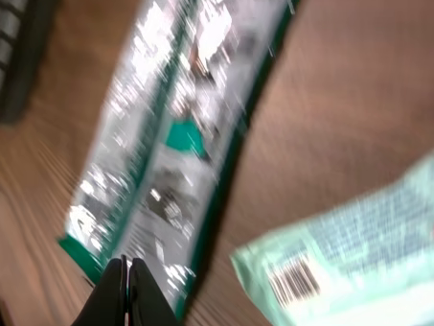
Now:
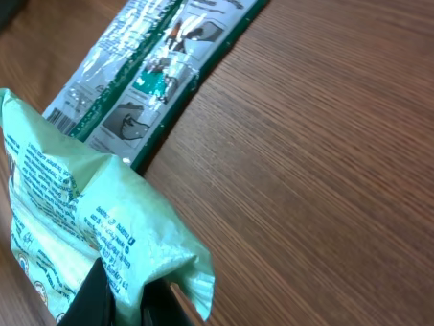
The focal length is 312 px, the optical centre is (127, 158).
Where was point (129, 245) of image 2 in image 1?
moved
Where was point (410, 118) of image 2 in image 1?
out of view
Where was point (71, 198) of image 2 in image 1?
out of view
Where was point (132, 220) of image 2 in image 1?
out of view
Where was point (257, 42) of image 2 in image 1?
[313, 33]
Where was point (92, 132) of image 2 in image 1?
[130, 215]
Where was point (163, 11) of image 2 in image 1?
[170, 38]
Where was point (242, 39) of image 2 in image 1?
[289, 36]
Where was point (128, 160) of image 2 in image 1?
[181, 249]
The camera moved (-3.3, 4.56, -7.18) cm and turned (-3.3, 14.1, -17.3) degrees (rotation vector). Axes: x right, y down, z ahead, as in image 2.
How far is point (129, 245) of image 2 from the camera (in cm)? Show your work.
Same point in image 1: it moved, so can't triangulate
Depth by eye ≈ 7.9 cm
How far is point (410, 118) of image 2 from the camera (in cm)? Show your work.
Same point in image 1: out of view, so can't triangulate
Depth by eye ≈ 19.5 cm
